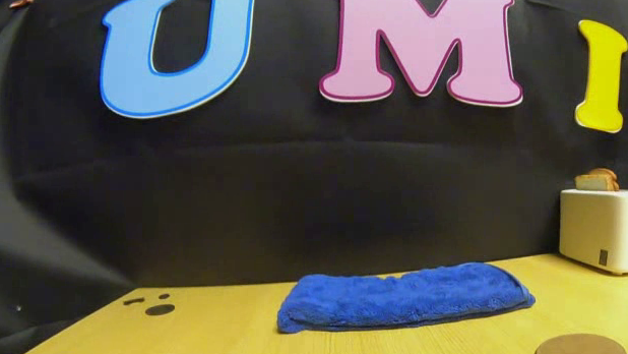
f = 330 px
Q1. I need to know: is the nubbly blue towel near column 402, row 295 over 90 centimetres from the camera?
A1. nope

Q2. Work out how much farther the spot at column 278, row 15 lies from the camera than the spot at column 332, row 352 does.
A2. by 19.2 centimetres

Q3. Report the depth value at the boxy cream toaster near column 610, row 229.
A3. Around 38.3 centimetres.

